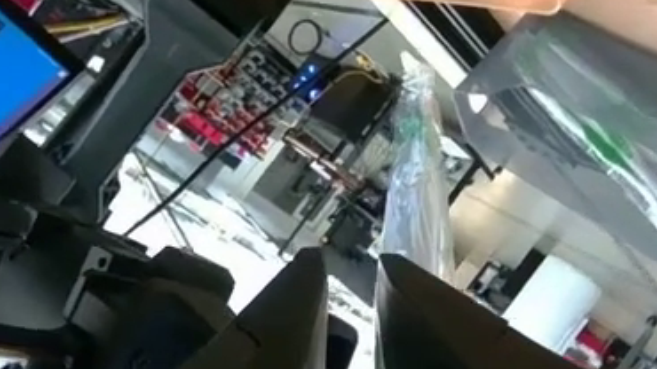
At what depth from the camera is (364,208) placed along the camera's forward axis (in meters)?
4.45

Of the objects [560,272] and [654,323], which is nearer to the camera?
[654,323]

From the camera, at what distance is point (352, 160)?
4711 mm

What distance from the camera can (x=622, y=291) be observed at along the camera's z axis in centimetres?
508.1

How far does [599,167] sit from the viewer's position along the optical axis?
0.43 metres

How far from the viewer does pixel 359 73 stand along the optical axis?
14.920 feet

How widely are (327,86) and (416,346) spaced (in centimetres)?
477.3

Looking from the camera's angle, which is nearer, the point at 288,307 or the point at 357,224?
the point at 288,307

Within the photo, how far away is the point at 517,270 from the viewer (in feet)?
19.11

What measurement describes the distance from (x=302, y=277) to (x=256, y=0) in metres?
0.31

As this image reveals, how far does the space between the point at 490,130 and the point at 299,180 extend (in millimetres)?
4667

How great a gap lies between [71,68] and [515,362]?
68.1 cm

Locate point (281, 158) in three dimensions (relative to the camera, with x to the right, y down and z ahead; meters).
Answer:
(-0.439, -0.236, 5.241)

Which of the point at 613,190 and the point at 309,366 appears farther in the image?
the point at 613,190

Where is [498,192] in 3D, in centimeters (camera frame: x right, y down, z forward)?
(142.0, 6.6, 493.7)

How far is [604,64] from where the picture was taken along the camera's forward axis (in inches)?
14.69

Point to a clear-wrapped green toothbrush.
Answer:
(409, 178)

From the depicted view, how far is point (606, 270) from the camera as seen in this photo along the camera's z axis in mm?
4916
